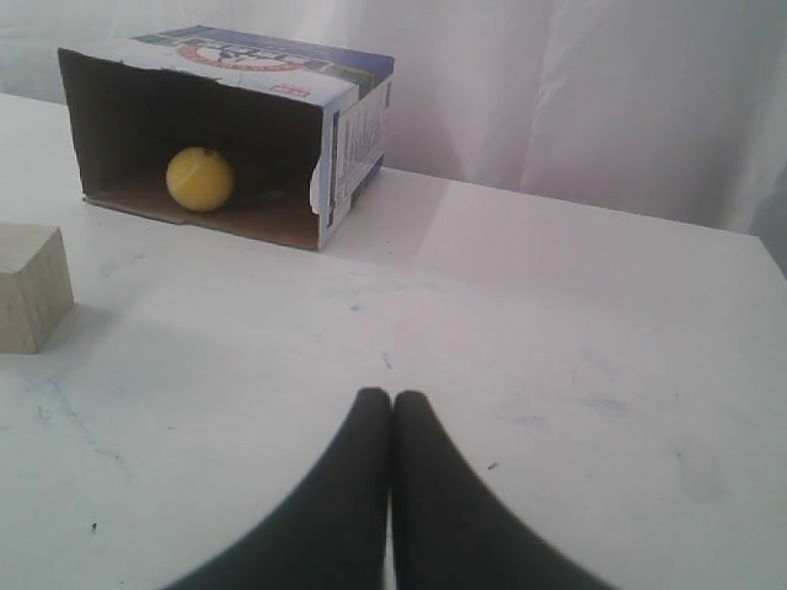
Before grasping the cube at (37, 295), should you move the gripper right? Return JSON.
Answer:
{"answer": false}
What depth does the camera see the cube at (37, 295) at (centimeters)? Return JSON.
Answer:
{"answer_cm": 38.7}
